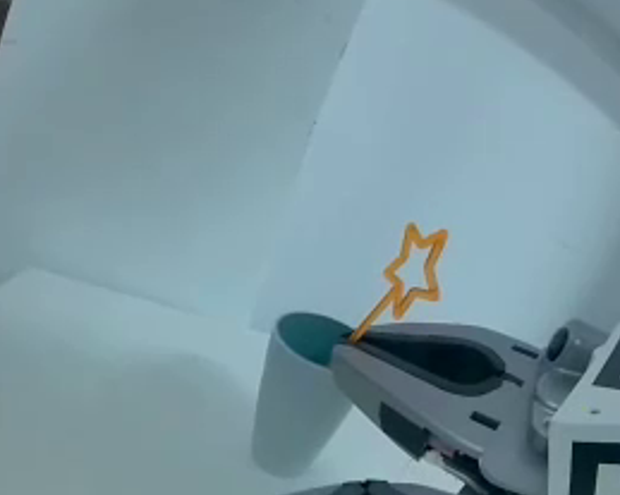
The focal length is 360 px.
What is the Euclidean distance between the spot at pixel (247, 328) and the white cup at (298, 398), in mm? Digits only.

244

is the camera less than 500 mm away from the white cup at (298, 398)

Yep

If you measured from the camera, would the spot at pixel (602, 367) or the spot at pixel (152, 489) be closer?

spot at pixel (602, 367)

Quick check: how far is the spot at pixel (238, 261) from the spot at pixel (152, 489), in mm? Digits only.

272

